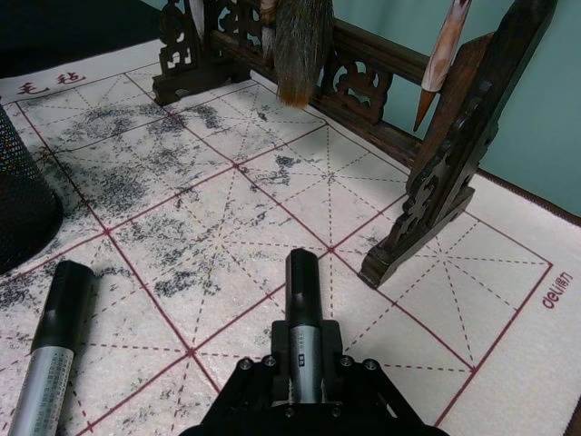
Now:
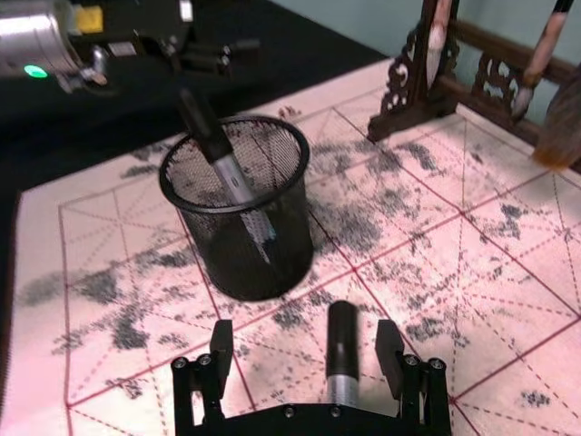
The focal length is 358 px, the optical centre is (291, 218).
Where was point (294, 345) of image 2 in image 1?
[9, 326]
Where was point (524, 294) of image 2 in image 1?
[282, 235]
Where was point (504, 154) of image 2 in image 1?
[288, 112]
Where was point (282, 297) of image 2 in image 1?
[8, 273]
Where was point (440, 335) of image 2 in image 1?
[191, 287]
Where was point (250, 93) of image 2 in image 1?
[23, 56]
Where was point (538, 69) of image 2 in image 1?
[269, 4]
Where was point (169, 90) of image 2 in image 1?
out of view
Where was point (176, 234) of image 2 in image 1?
out of view
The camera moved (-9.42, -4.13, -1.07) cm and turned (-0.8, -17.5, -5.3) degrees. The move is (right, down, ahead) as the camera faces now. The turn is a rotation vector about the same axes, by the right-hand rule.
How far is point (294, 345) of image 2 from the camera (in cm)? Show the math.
In image 1: (9, 326)
Lens distortion: small
Without the rotation = (9, 326) rotated by (0.8, 17.5, 5.3) degrees = (149, 286)
Parallax in x = 149 - 294 = -145 px
Pixels from centre = 149 - 291 = -142 px
Depth = (focal length * move right - pixels from centre * move ahead) / parallax = (358 * (-9.42) - (-142) * (-1.07)) / (-145) = (-3372.36 - 151.94) / (-145) = -3524.3 / (-145) = 24.3 cm
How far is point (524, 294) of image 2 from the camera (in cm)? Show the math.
In image 1: (282, 235)
Lens distortion: small
Without the rotation = (282, 235) rotated by (0.8, 17.5, 5.3) degrees = (392, 235)
Parallax in x = 392 - 524 = -132 px
Pixels from centre = 392 - 291 = 101 px
Depth = (focal length * move right - pixels from centre * move ahead) / parallax = (358 * (-9.42) - 101 * (-1.07)) / (-132) = (-3372.36 - (-108.07)) / (-132) = -3264.29 / (-132) = 24.7 cm
